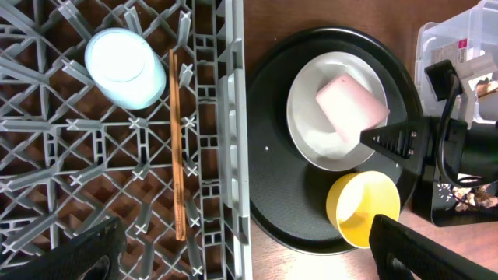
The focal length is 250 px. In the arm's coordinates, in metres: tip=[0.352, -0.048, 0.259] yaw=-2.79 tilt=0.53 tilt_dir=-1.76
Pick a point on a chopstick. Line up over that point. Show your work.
Chopstick: pixel (177, 159)
Spot straight below the gripper: (194, 165)
Error right in the image: about -0.021 m
Error up in the image: about 0.009 m
Image right, in the arm's axes = (cos(yaw), sin(yaw)) = (cos(-2.79), sin(-2.79)) = (-0.939, -0.344)
Image up, in the arm's axes = (-sin(yaw), cos(yaw)) = (0.344, -0.939)
Move = error right * image right + error up * image up = -0.021 * (-0.939, -0.344) + 0.009 * (0.344, -0.939) = (0.023, -0.001) m
Goal = tip + move = (0.352, -0.048) + (0.023, -0.001) = (0.375, -0.049) m
Length of the move = sqrt(0.023^2 + (-0.001)^2) = 0.023 m
Already lined up (within 0.02 m)? 0.023 >= 0.02, so no
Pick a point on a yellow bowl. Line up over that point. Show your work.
Yellow bowl: pixel (363, 195)
Spot straight below the gripper: (194, 165)
Error right in the image: about 0.290 m
Error up in the image: about -0.062 m
Image right, in the arm's axes = (cos(yaw), sin(yaw)) = (cos(-2.79), sin(-2.79)) = (-0.939, -0.344)
Image up, in the arm's axes = (-sin(yaw), cos(yaw)) = (0.344, -0.939)
Move = error right * image right + error up * image up = 0.290 * (-0.939, -0.344) + (-0.062) * (0.344, -0.939) = (-0.294, -0.042) m
Goal = tip + move = (0.352, -0.048) + (-0.294, -0.042) = (0.058, -0.090) m
Length of the move = sqrt((-0.294)^2 + (-0.042)^2) = 0.297 m
Already lined up (within 0.02 m)? 0.297 >= 0.02, so no
